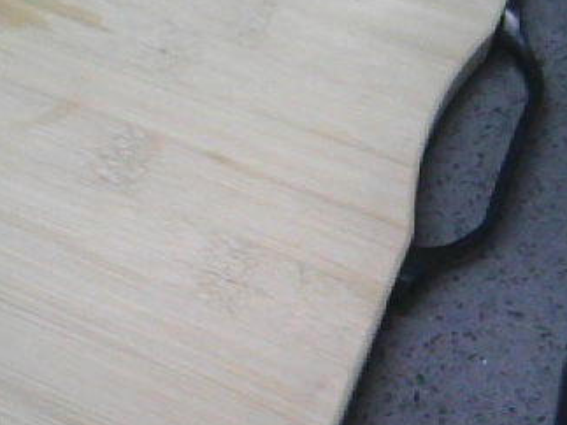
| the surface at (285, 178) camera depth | 24.2 cm |
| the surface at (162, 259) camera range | 23.1 cm |
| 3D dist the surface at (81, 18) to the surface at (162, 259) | 8.9 cm |
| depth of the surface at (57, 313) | 22.4 cm |
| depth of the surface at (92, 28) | 26.7 cm |
